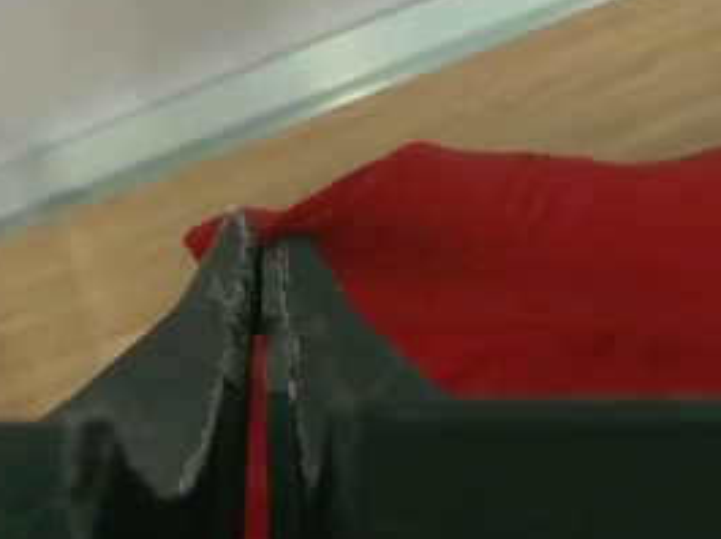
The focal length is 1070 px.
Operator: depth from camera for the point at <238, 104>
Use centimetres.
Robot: About 42.4 cm.
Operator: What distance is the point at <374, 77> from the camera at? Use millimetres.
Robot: About 423 mm.
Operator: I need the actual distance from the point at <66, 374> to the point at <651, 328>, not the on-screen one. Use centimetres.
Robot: About 21.1 cm.
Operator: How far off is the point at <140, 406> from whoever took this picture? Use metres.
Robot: About 0.086 m.
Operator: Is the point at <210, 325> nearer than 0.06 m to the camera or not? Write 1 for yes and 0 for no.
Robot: 0
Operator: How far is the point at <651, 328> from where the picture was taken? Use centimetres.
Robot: About 35.2 cm.
